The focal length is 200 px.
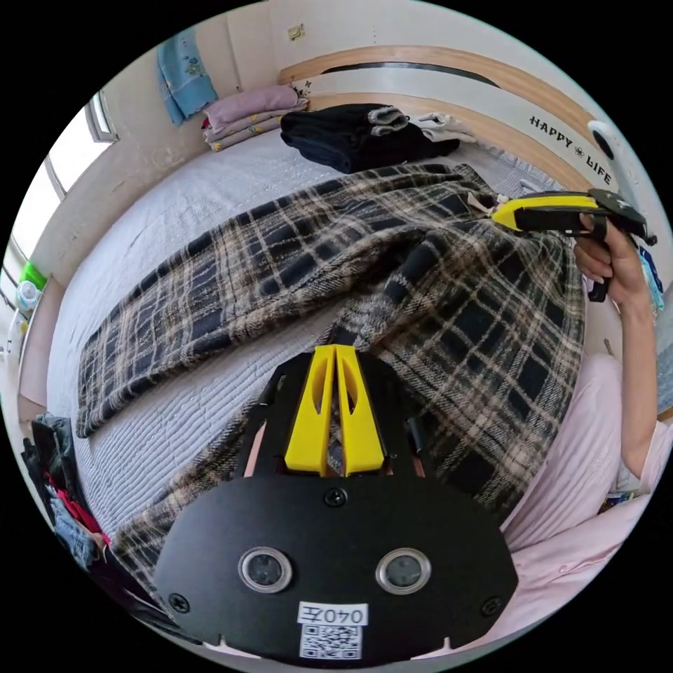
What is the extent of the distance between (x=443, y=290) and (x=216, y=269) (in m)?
0.296

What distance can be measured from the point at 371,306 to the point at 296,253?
131mm

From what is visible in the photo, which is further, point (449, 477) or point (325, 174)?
point (325, 174)

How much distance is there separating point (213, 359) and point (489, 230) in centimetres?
38.1

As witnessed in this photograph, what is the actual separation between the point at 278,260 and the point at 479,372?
0.849 feet

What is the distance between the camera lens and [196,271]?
24.9 centimetres

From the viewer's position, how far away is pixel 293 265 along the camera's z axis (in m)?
0.212

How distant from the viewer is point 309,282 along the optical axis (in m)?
0.189

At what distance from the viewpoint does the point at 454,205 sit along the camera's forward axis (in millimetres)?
231

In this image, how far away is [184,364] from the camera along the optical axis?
184 mm

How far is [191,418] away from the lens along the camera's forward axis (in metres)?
0.168

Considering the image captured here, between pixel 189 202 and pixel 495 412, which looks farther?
pixel 189 202

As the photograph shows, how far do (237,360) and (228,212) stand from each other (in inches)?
13.83

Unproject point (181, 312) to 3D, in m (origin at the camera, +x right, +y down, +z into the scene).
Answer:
(-0.222, -0.041, 0.217)

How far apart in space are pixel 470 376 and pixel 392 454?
14.2cm

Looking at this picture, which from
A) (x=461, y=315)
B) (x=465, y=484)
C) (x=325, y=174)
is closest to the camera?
(x=465, y=484)

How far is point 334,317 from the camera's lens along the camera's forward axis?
0.638 ft

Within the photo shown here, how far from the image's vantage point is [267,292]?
201 millimetres

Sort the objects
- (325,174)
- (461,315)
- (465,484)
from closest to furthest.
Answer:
(465,484)
(461,315)
(325,174)

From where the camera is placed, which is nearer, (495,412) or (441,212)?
(495,412)

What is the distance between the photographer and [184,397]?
0.581ft

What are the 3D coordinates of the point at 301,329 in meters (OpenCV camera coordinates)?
(-0.041, -0.013, 0.195)

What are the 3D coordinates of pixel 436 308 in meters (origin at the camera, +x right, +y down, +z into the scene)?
(0.093, -0.033, 0.180)
